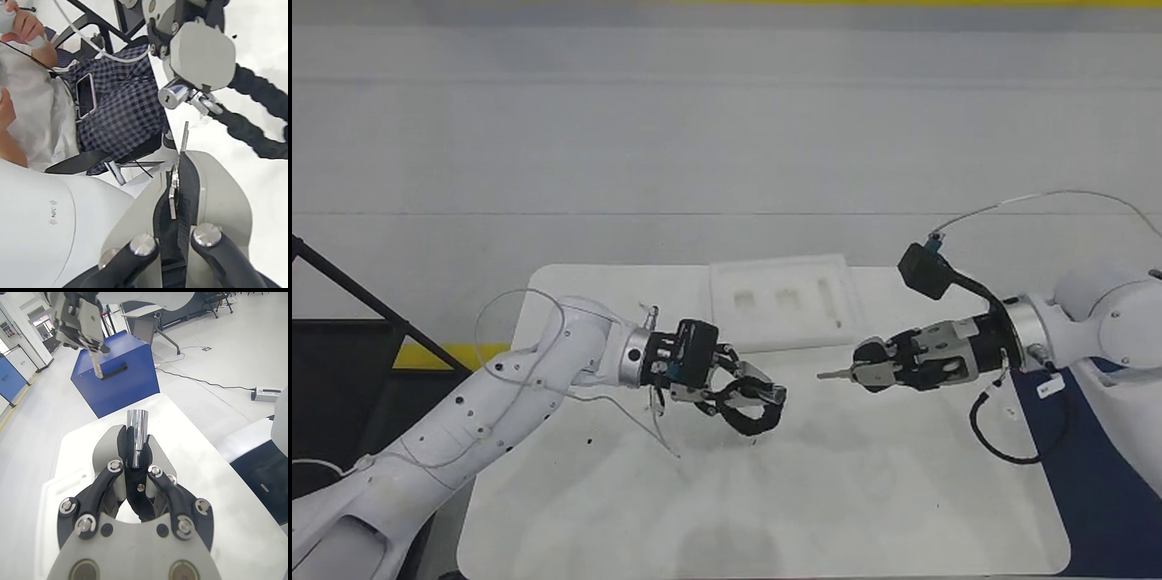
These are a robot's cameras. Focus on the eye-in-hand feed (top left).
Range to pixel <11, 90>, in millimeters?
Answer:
844
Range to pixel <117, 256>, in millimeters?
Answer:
80
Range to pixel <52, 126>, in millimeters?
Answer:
904
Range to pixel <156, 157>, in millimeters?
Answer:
1003
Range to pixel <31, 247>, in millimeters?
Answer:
383
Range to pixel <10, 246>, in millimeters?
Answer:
365
